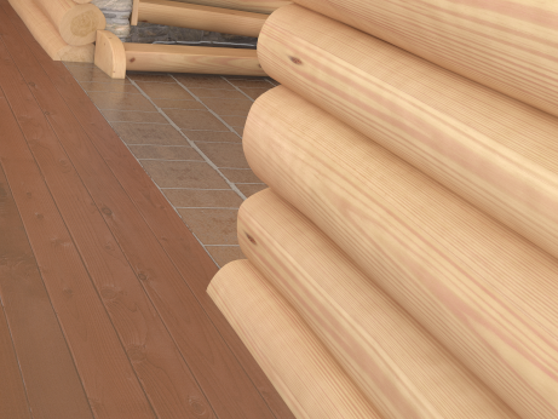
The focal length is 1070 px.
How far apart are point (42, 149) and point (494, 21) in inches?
152

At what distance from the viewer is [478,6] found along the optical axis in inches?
102

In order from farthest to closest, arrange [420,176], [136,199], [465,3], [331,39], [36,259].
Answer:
[136,199], [36,259], [331,39], [420,176], [465,3]

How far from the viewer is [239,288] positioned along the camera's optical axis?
4.13 m

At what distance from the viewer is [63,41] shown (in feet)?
27.6

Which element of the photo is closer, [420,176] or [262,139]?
[420,176]

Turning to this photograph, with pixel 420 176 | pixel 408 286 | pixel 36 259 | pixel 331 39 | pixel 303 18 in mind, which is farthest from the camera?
pixel 36 259

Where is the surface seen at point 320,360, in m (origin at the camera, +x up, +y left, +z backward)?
(-0.49, -0.13, -3.52)

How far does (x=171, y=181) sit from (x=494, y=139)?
3.28 meters

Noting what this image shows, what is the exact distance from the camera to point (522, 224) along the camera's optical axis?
8.21 feet

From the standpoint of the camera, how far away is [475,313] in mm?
2570

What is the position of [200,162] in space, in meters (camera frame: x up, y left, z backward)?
(0.27, 0.45, -6.11)

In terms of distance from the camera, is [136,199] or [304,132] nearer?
[304,132]

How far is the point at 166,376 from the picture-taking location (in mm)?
3583

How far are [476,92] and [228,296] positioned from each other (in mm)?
1646

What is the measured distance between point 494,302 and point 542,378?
10.5 inches

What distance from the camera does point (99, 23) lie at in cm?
831

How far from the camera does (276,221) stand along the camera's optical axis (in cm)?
398

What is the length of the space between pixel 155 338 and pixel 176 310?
0.27 m

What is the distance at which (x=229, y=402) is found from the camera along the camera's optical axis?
3473 millimetres

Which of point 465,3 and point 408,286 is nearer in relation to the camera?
point 465,3

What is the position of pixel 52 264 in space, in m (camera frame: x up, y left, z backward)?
(-0.23, 0.93, -4.37)

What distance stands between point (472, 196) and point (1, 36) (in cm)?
697
